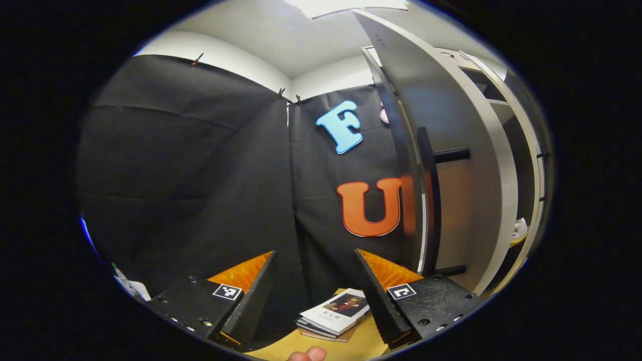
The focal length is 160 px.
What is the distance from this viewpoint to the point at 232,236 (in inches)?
20.19

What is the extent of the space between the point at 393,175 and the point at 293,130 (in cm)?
62.9

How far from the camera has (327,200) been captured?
2.554ft

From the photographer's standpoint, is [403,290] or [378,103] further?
[378,103]

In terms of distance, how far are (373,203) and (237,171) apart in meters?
0.604

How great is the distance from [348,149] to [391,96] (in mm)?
465

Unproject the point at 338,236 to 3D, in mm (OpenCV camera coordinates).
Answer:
(89, 298, 731)

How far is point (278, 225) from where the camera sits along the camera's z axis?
711 mm

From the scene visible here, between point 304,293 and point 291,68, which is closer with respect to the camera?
point 304,293

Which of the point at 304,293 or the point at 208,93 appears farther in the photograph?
the point at 304,293

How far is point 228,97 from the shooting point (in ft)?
1.810

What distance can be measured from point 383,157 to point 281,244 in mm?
670

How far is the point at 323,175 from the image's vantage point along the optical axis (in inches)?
31.85

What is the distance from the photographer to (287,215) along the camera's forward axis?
0.774m

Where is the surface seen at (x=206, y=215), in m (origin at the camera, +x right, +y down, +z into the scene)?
(-0.398, 0.135, 0.452)

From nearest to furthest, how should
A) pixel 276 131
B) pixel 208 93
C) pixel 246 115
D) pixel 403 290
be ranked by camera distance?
pixel 403 290
pixel 208 93
pixel 246 115
pixel 276 131

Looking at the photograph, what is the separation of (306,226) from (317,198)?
6.91 inches

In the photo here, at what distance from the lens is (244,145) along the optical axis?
63.4 centimetres

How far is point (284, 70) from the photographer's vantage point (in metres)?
1.369

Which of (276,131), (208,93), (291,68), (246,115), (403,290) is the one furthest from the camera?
(291,68)

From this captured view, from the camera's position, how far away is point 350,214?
72.5 cm

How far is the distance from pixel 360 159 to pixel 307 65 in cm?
147.1

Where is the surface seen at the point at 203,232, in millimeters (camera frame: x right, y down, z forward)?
(-403, 201, 424)
